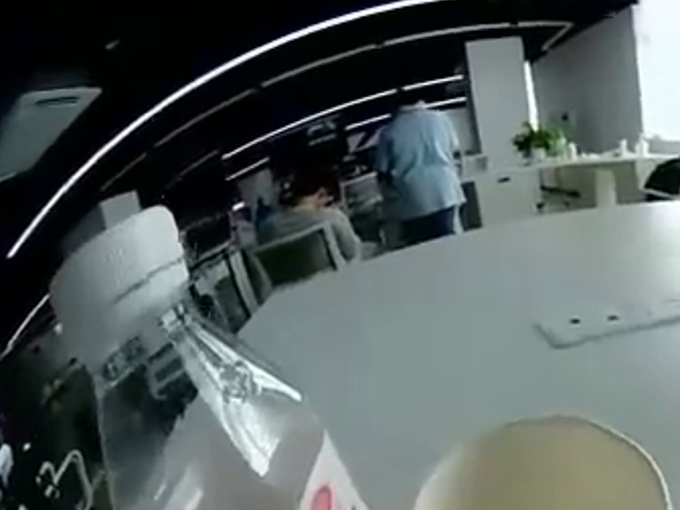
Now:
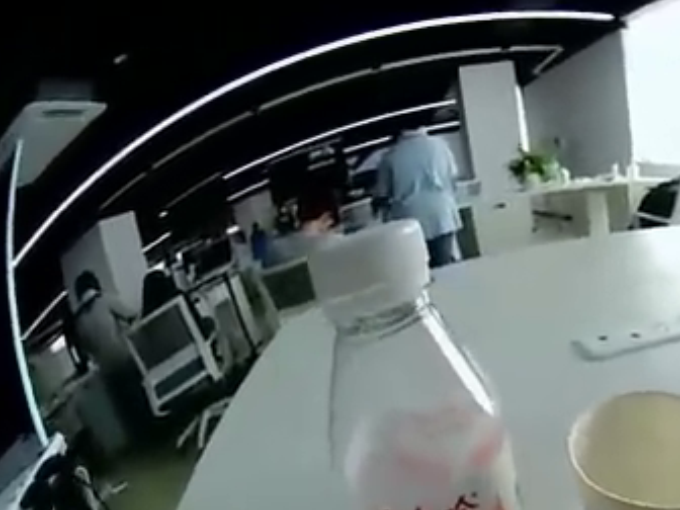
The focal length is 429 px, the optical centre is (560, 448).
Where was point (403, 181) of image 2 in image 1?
[404, 156]
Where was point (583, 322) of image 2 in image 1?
[557, 303]
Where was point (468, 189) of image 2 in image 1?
[476, 163]
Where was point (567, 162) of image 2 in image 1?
[575, 138]
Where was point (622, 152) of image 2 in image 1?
[632, 128]
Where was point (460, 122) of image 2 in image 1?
[467, 97]
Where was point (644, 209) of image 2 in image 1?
[651, 185]
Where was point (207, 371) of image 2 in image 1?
hidden
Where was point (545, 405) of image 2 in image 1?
[492, 403]
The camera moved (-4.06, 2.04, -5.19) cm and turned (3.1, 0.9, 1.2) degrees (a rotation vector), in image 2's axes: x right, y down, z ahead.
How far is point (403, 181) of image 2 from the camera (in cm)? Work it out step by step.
Same point in image 1: (404, 156)
Lens distortion: too large to triangulate
Depth: about 198.1 cm
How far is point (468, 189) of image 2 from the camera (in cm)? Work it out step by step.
Same point in image 1: (476, 163)
Lens distortion: too large to triangulate
Depth: about 411.0 cm
